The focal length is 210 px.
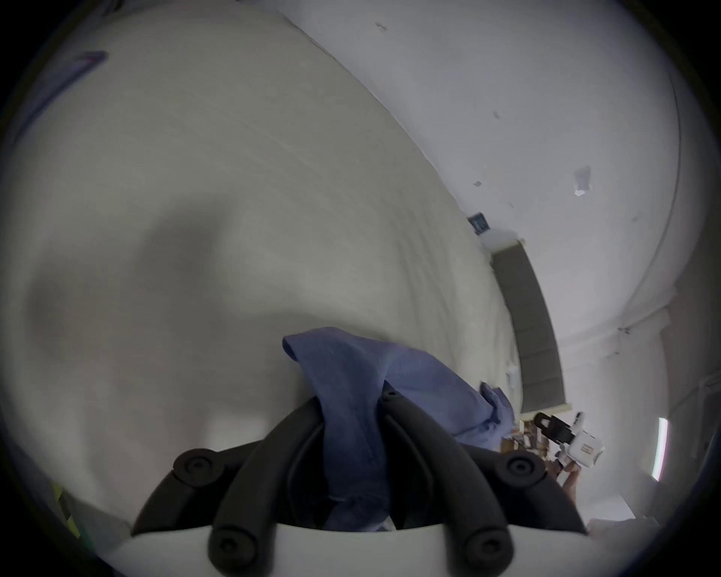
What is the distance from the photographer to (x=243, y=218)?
0.136 meters

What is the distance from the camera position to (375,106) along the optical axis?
0.596m

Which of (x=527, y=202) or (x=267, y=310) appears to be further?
(x=527, y=202)

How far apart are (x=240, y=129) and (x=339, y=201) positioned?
0.433 ft

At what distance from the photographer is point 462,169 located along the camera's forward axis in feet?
3.211

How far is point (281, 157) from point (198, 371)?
197 millimetres

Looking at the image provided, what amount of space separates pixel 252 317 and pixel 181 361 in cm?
5.3

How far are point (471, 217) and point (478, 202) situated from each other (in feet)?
0.384

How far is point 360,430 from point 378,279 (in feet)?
0.563

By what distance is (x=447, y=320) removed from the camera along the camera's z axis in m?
0.348

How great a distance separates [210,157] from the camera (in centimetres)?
12.0

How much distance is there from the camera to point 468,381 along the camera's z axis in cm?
35.0

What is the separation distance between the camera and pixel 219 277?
0.378 ft

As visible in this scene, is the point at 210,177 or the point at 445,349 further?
the point at 445,349

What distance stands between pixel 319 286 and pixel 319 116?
0.278 meters

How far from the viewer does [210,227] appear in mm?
116

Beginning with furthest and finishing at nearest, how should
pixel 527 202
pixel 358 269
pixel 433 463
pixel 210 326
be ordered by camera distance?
pixel 527 202 > pixel 358 269 > pixel 210 326 > pixel 433 463

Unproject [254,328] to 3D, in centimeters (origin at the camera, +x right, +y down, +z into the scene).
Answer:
(-6.8, 2.5, 12.5)

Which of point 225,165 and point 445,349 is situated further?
point 445,349

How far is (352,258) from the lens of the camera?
212mm

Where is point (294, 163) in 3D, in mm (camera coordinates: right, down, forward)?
(-67, -128, 187)

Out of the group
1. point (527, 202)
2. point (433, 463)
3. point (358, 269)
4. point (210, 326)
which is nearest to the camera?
point (433, 463)

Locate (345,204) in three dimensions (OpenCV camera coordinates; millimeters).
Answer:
(-18, -97, 230)
